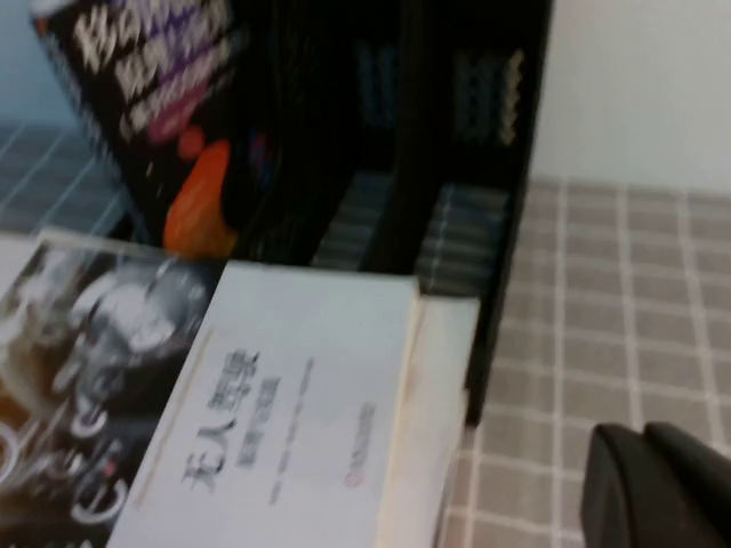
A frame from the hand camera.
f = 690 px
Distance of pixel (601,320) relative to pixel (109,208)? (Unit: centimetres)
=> 43 centimetres
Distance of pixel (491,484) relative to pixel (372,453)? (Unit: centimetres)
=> 14 centimetres
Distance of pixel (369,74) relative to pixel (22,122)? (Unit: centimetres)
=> 38 centimetres
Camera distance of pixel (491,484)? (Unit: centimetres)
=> 43 centimetres
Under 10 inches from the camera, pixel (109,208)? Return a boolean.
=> False
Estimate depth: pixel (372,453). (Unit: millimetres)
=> 314 millimetres
